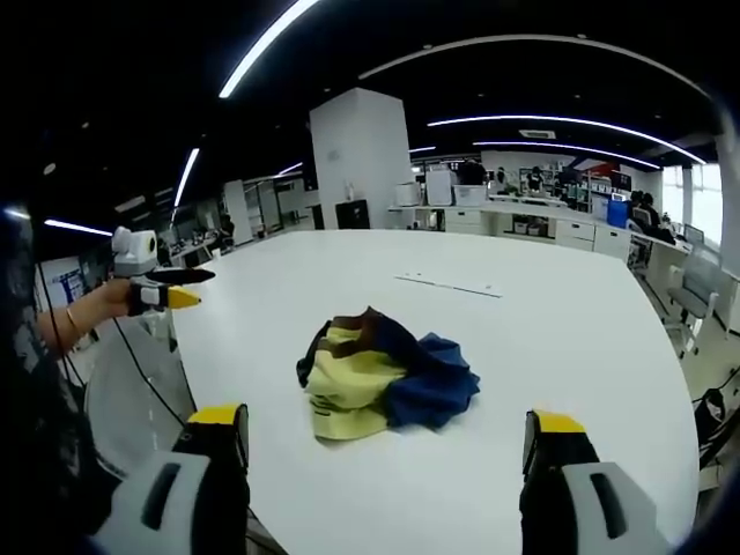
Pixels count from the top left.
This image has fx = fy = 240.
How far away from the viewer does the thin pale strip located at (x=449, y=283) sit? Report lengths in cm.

Its depth is about 59.0 centimeters.

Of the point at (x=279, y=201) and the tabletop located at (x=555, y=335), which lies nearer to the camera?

Should be the tabletop located at (x=555, y=335).

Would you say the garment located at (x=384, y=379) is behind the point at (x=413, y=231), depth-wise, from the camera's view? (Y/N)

N

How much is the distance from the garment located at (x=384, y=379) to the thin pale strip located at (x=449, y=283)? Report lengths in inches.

Approximately 15.1 inches.

